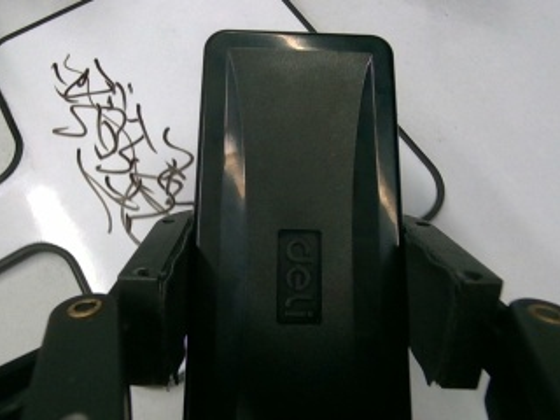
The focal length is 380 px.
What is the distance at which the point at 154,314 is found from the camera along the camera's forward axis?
6.0cm

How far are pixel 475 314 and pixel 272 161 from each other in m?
0.046

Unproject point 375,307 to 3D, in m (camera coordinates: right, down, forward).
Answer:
(0.019, 0.019, 0.077)

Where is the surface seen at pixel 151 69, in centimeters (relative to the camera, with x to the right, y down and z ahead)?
(-6.7, -7.4, 19.4)

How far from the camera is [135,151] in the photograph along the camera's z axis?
0.582 feet

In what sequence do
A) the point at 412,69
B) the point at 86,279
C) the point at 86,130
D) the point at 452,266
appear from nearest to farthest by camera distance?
the point at 452,266 → the point at 86,279 → the point at 86,130 → the point at 412,69

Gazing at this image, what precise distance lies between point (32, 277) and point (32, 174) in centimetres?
5.0

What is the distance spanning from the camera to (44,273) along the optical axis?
0.159m

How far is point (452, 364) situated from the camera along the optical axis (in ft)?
0.216

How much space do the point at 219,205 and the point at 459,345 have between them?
5.0 centimetres

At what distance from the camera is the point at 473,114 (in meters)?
0.193

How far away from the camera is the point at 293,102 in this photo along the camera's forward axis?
8.3 cm

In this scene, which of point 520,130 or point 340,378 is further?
point 520,130

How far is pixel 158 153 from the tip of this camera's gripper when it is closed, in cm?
9.3

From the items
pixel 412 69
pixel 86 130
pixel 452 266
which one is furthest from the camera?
pixel 412 69

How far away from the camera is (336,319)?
75 millimetres

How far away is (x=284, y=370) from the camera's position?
73 millimetres

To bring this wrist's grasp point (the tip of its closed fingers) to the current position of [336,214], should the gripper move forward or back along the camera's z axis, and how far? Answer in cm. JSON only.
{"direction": "back", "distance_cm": 3.3}

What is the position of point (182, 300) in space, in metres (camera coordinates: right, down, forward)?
(-0.018, 0.017, 0.070)

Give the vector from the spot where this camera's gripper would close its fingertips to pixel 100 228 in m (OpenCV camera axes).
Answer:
(-0.081, 0.002, 0.052)

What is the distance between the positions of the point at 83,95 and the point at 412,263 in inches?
7.17

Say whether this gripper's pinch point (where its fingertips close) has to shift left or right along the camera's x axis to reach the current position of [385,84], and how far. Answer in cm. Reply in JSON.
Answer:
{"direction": "right", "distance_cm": 2.3}

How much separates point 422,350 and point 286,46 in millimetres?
69

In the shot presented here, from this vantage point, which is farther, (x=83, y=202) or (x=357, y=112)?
(x=83, y=202)

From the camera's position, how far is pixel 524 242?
0.566 ft

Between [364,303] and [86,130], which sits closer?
[364,303]

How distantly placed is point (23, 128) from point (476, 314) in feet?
0.678
